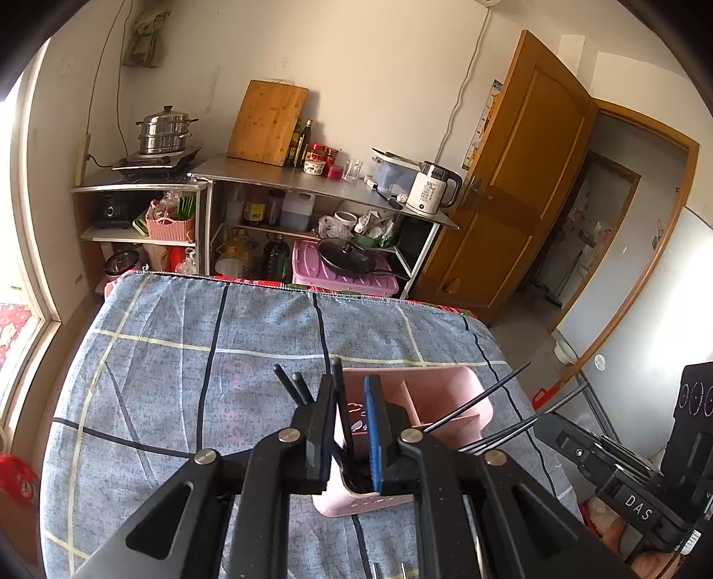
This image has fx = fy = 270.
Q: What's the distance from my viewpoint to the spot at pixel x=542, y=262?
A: 276.5 cm
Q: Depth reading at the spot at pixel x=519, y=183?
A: 118.2 cm
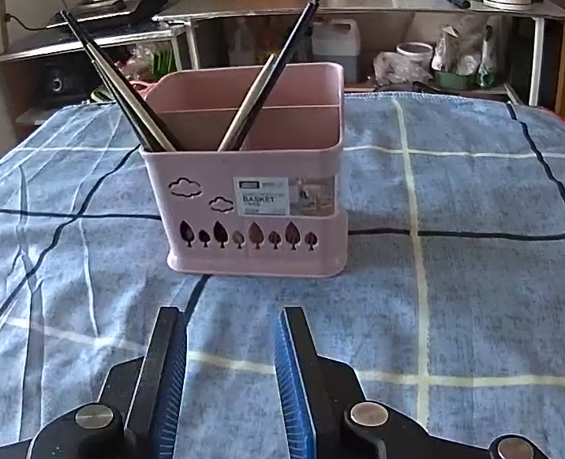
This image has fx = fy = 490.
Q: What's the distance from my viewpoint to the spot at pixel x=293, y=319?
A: 11.7 cm
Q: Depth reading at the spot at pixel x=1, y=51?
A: 139.0 cm
